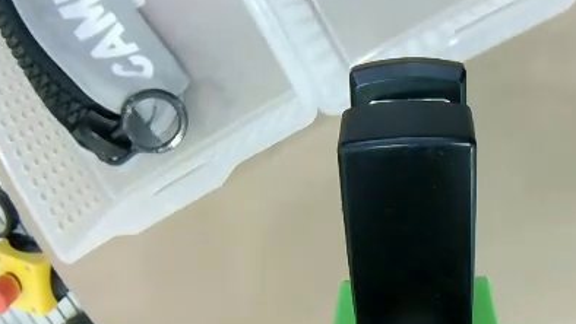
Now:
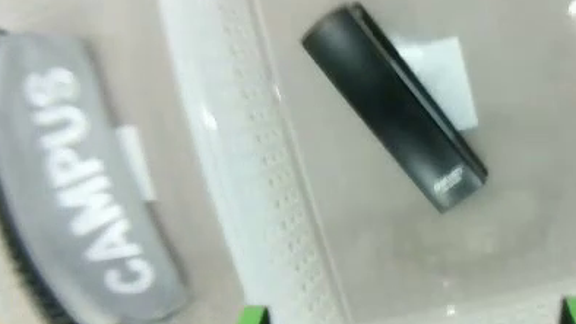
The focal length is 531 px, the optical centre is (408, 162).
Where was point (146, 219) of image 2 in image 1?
[139, 20]
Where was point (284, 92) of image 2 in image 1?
out of view
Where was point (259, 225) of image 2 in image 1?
out of view
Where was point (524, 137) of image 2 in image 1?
out of view
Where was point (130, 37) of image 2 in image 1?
out of view
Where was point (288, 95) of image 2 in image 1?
out of view
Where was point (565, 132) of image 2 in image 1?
out of view
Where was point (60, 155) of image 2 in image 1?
out of view
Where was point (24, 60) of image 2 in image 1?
out of view
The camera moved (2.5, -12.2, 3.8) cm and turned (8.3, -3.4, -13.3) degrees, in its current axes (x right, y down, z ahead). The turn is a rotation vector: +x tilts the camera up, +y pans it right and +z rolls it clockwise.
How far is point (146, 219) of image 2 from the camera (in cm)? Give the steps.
In image 1: (139, 20)
Lens distortion: too large to triangulate
Depth by eye ≈ 31.2 cm
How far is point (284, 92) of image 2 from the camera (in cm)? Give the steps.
In image 1: out of view, so can't triangulate
Depth by eye ≈ 29.9 cm
